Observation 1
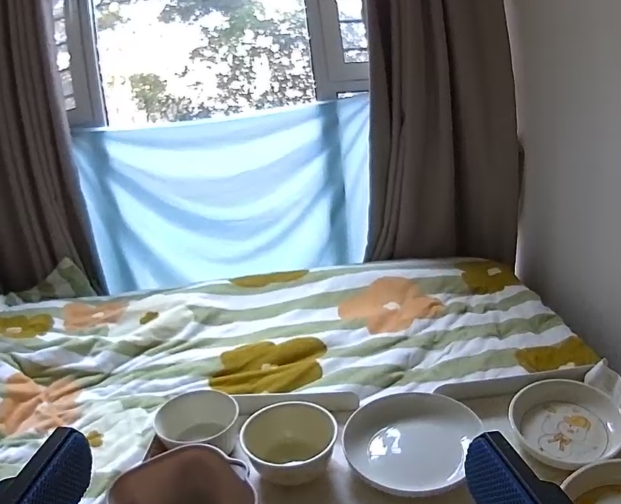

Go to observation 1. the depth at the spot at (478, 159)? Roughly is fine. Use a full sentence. The spot at (478, 159) has a depth from the camera of 151 cm.
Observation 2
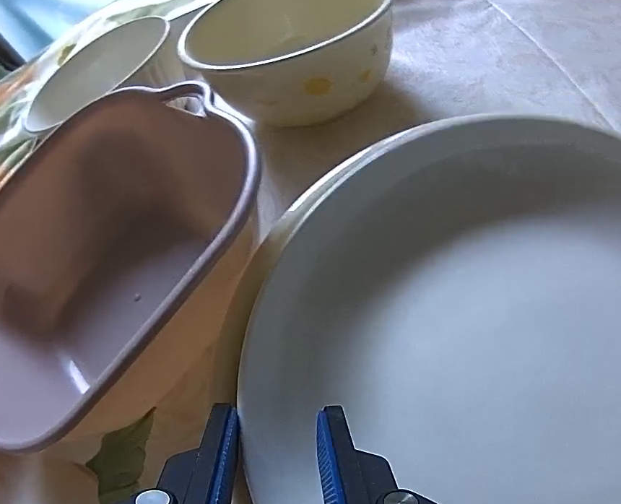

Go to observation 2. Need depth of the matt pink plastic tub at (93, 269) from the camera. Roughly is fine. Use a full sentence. The estimated depth of the matt pink plastic tub at (93, 269) from the camera is 22 cm.
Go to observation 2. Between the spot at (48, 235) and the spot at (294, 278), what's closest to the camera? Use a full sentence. Of the spot at (48, 235) and the spot at (294, 278), nearest the camera position is the spot at (294, 278).
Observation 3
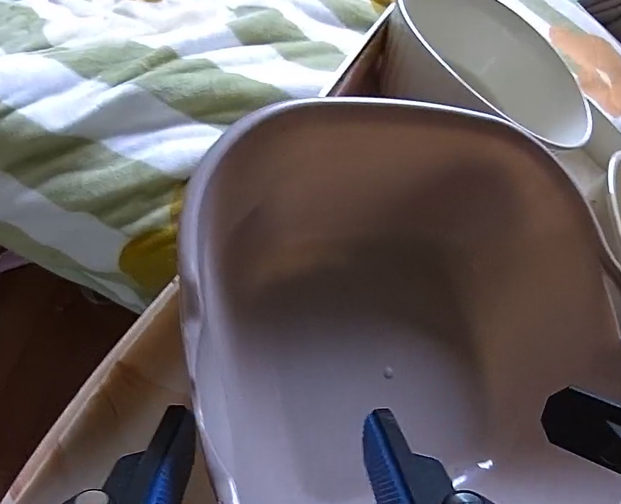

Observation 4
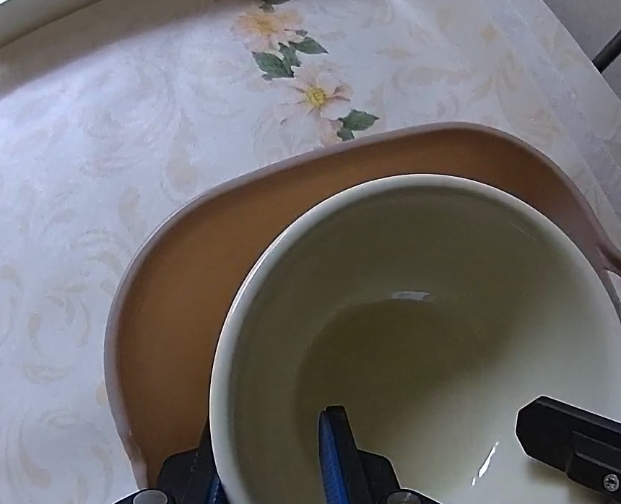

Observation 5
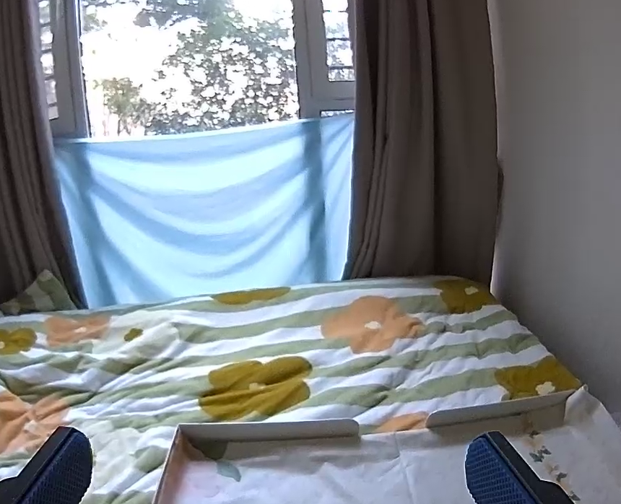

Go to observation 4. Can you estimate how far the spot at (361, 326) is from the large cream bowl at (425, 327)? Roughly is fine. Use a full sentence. The real-world distance between the large cream bowl at (425, 327) and the spot at (361, 326) is approximately 2 cm.
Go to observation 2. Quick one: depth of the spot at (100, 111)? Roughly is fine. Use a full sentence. The camera sees the spot at (100, 111) at a depth of 20 cm.
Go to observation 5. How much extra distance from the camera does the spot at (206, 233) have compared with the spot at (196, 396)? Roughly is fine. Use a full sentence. Along the optical axis, the spot at (206, 233) is offset behind the spot at (196, 396) by 73 cm.
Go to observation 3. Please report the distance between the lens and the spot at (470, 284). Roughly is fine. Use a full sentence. The estimated depth of the spot at (470, 284) from the camera is 17 cm.
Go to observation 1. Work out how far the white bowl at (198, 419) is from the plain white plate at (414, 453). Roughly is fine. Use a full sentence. The distance separating the white bowl at (198, 419) and the plain white plate at (414, 453) is roughly 30 cm.
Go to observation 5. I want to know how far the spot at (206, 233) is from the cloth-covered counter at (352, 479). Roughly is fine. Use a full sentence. From the spot at (206, 233) to the cloth-covered counter at (352, 479) it is 133 cm.
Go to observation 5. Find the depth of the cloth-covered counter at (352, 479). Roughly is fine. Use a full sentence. The distance between the camera and the cloth-covered counter at (352, 479) comes out to 54 cm.
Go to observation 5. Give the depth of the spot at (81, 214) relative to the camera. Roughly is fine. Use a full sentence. The spot at (81, 214) is at a depth of 162 cm.
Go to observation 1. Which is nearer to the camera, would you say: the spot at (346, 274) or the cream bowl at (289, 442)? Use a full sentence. Between the cream bowl at (289, 442) and the spot at (346, 274), the nearer to the camera turns out to be the cream bowl at (289, 442).
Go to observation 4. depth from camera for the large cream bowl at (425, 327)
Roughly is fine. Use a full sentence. The photo places the large cream bowl at (425, 327) at a depth of 14 cm.
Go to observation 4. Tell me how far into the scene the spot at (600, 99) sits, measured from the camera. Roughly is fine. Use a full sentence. By my estimate, the spot at (600, 99) is 15 cm from the camera.
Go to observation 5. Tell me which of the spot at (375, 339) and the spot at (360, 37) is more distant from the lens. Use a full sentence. In terms of distance to the camera, between the spot at (375, 339) and the spot at (360, 37) the larger belongs to the spot at (360, 37).
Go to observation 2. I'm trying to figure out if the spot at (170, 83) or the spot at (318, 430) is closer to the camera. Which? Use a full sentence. Checking the spot at (170, 83) against the spot at (318, 430), the one with less depth is the spot at (318, 430).
